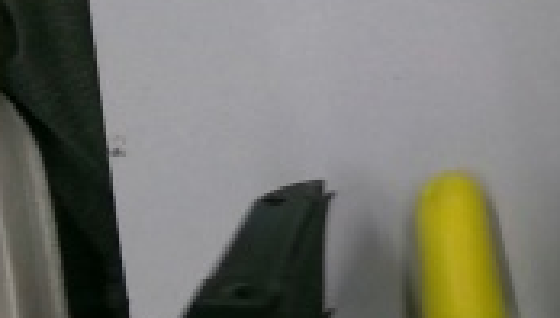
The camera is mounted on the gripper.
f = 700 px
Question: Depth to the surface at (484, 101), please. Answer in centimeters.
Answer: 11.6 cm

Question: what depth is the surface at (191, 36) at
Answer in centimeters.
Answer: 13.1 cm

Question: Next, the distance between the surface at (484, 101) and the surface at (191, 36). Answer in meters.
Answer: 0.054 m

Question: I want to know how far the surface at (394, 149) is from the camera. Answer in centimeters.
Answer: 11.7 cm

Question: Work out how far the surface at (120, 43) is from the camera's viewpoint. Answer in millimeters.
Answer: 133 mm

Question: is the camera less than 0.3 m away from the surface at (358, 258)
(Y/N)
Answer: Y

